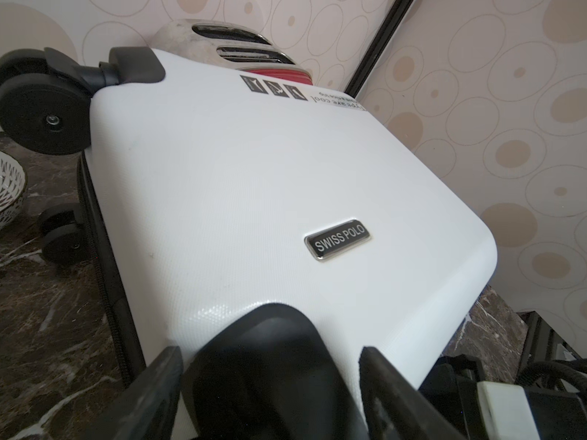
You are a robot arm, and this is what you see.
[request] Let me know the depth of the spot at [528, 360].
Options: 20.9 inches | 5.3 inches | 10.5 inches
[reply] 20.9 inches
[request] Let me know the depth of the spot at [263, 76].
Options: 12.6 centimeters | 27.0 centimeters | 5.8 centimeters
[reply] 27.0 centimeters
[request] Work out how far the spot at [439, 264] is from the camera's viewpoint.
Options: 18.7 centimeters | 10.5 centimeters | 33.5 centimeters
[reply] 18.7 centimeters
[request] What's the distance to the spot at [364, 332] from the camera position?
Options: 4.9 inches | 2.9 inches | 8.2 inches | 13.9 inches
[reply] 4.9 inches
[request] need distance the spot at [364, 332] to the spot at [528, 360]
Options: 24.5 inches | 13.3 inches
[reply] 24.5 inches
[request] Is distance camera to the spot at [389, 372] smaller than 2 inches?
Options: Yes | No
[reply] No
